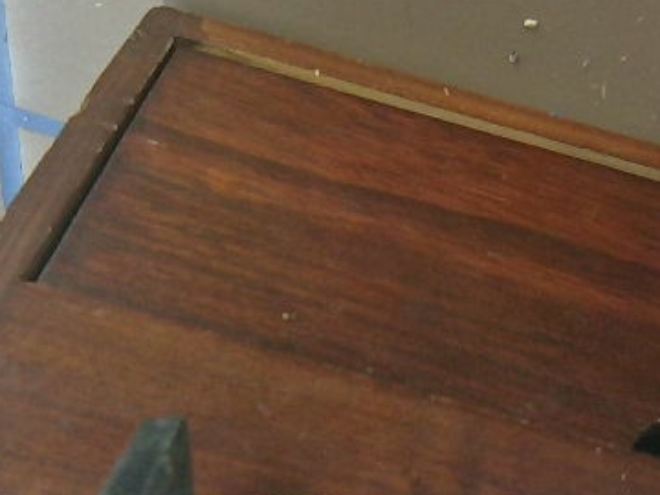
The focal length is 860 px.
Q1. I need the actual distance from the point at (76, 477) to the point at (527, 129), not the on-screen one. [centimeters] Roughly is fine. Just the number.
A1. 16

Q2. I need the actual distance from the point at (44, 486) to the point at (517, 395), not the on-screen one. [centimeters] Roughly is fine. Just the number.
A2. 10

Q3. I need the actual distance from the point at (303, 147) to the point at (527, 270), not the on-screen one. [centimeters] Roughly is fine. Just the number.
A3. 7

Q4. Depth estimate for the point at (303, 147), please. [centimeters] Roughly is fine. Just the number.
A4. 24

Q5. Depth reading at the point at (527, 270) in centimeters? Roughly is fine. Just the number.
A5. 22

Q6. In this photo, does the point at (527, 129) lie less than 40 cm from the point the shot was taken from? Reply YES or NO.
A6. YES

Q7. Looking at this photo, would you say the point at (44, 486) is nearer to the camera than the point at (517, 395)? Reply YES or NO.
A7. YES

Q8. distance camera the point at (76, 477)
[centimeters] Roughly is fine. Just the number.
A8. 17

